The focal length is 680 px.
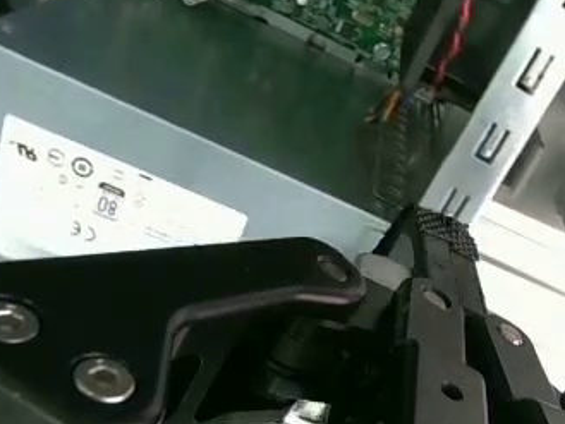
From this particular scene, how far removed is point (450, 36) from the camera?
18.5 centimetres

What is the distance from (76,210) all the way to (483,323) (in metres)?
0.153

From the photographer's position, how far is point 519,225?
0.379m

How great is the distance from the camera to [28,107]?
8.66 inches

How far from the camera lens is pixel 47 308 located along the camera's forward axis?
0.082 m

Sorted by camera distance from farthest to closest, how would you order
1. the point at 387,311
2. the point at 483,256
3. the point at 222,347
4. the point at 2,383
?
the point at 483,256 → the point at 387,311 → the point at 222,347 → the point at 2,383

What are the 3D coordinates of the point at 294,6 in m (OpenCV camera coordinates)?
(0.007, -0.095, 0.330)

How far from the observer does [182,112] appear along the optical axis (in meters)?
0.224

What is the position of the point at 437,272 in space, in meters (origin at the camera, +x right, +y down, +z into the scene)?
(0.031, 0.012, 0.133)

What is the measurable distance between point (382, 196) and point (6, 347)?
0.545ft

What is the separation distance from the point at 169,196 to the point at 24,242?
55 millimetres

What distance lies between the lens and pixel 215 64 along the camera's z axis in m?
0.269

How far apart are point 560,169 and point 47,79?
25.6 centimetres

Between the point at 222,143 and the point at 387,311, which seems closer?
the point at 387,311

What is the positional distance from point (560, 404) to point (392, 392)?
3.9cm

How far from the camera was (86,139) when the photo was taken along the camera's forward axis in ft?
0.726

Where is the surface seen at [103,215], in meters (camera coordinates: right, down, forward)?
(-0.057, 0.002, 0.232)

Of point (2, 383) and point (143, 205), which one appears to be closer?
point (2, 383)

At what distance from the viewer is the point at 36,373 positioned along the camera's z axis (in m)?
0.072

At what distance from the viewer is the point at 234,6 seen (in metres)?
0.331

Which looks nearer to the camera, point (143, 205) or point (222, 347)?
point (222, 347)

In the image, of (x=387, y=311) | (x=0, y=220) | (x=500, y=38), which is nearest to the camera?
(x=387, y=311)
